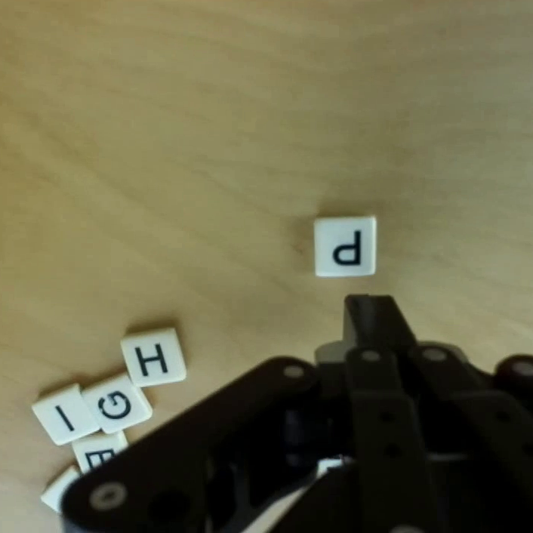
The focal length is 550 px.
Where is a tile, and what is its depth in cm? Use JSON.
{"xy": [152, 346], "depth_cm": 18.4}
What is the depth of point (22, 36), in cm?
15.9
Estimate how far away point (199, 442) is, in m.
0.097
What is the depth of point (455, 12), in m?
0.151
